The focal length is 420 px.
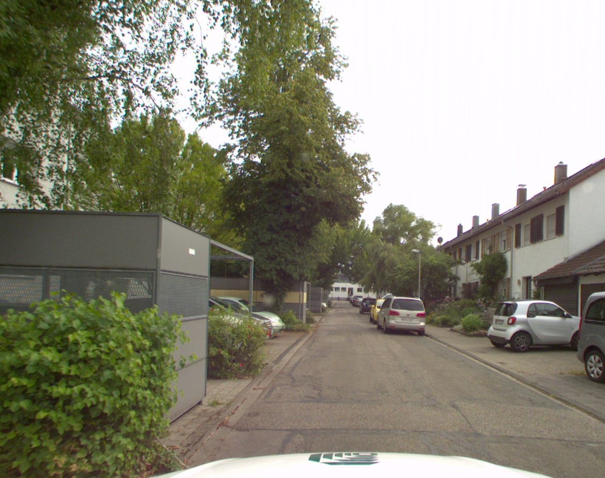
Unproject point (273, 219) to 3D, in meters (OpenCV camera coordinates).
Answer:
(-1.17, -0.78, 18.58)

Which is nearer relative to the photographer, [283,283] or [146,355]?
[146,355]

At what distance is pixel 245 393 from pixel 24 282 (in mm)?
3309

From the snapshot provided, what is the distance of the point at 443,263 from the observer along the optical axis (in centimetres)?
2806

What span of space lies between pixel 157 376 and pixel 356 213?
52.0ft

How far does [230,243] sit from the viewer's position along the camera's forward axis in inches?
1064

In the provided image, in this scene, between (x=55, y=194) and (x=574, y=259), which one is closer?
(x=55, y=194)

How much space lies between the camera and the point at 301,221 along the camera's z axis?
1837 cm

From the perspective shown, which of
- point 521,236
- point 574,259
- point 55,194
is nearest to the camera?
point 55,194

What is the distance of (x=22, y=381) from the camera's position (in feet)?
9.14

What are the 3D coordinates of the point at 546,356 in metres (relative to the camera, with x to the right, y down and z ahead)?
(6.69, 3.15, 10.68)

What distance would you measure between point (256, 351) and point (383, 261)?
28.0 meters

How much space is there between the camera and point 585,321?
317 inches

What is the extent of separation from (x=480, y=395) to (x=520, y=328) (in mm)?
6508

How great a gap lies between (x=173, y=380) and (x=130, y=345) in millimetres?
582

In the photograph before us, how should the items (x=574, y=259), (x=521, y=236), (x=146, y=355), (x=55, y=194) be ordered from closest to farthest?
(x=146, y=355) → (x=55, y=194) → (x=574, y=259) → (x=521, y=236)

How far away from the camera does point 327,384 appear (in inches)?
279

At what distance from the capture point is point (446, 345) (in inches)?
546

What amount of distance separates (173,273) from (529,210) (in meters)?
18.9

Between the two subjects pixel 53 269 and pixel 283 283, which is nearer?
pixel 53 269

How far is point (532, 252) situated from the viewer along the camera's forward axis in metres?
19.6

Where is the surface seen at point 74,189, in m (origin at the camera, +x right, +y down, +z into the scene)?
(-3.45, -0.70, 6.92)

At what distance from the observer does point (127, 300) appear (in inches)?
146
